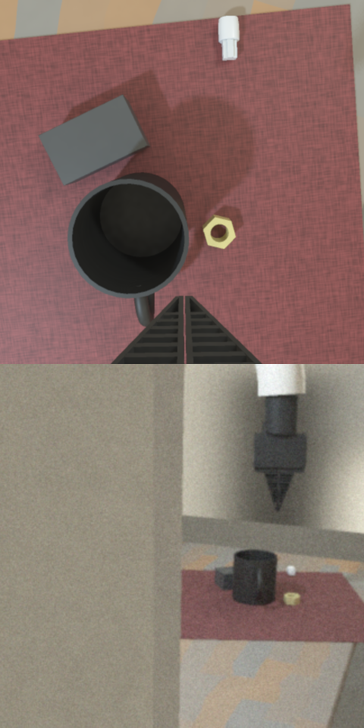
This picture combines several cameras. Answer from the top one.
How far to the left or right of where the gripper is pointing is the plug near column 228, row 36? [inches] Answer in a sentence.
The side-to-side move that centers the gripper on the plug near column 228, row 36 is 1.5 in to the right.
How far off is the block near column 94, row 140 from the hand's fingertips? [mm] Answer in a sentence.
The straight-line distance between the gripper tips and the block near column 94, row 140 is 171 mm.
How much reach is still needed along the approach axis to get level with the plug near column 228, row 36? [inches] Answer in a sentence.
The gripper's remaining advance to be level with the plug near column 228, row 36 is 6.3 in.
